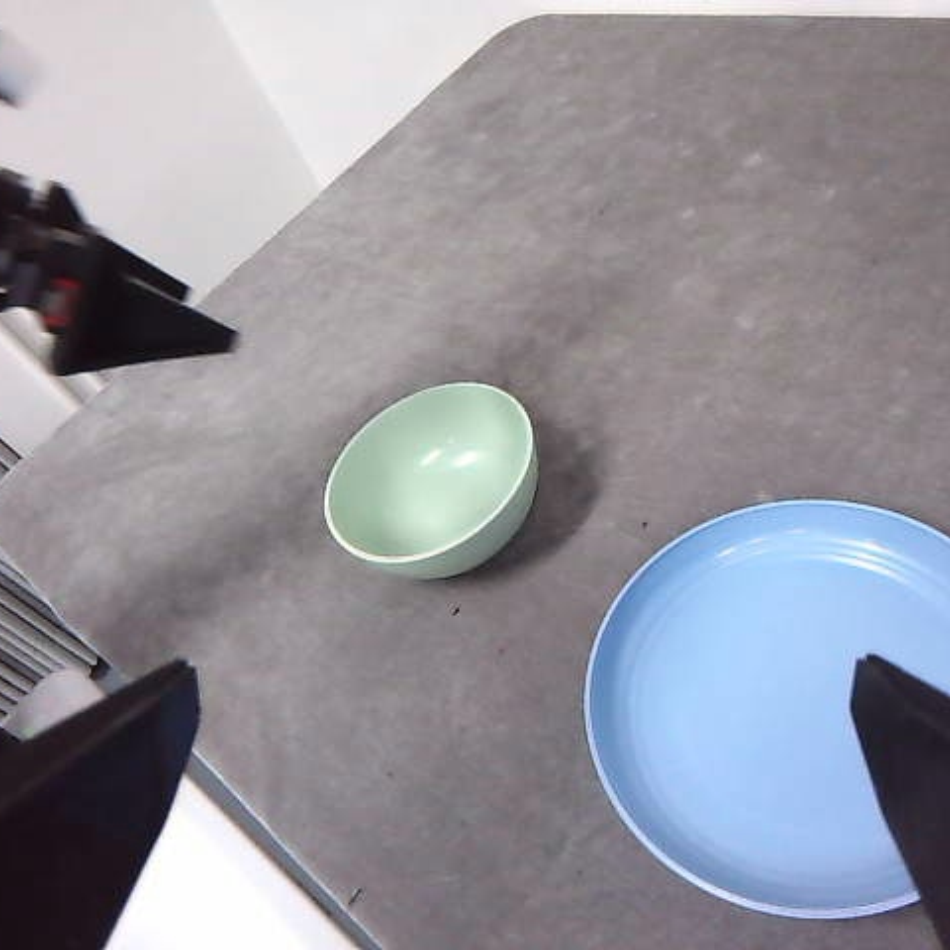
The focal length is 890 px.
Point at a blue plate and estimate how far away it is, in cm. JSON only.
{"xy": [731, 644], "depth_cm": 44.5}
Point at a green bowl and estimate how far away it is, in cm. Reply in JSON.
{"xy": [432, 485], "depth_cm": 59.7}
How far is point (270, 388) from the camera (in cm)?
72.8
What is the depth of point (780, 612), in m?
0.449
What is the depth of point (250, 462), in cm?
67.7
